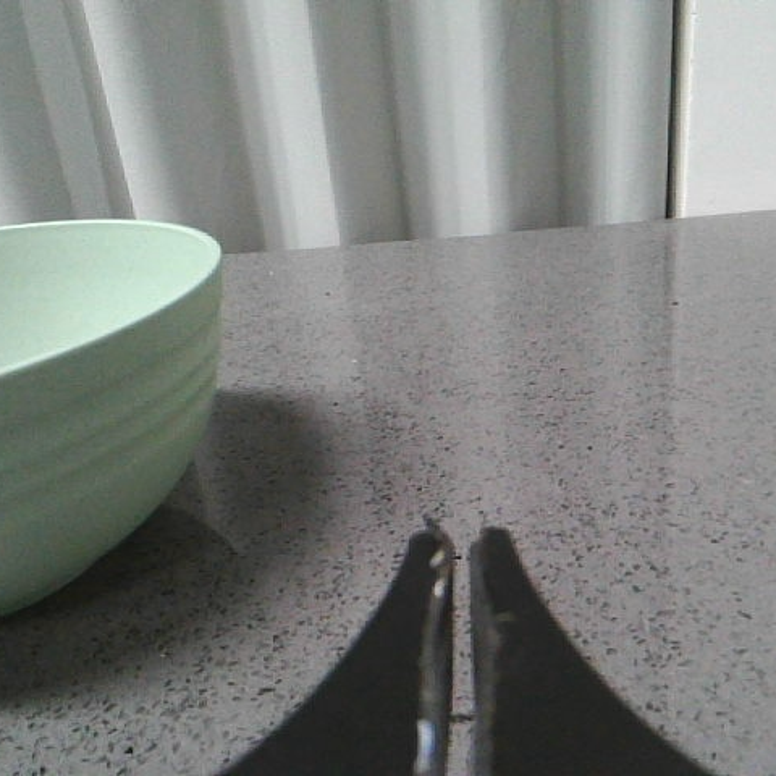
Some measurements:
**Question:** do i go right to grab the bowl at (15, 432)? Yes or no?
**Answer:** no

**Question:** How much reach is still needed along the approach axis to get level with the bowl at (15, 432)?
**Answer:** About 0.077 m.

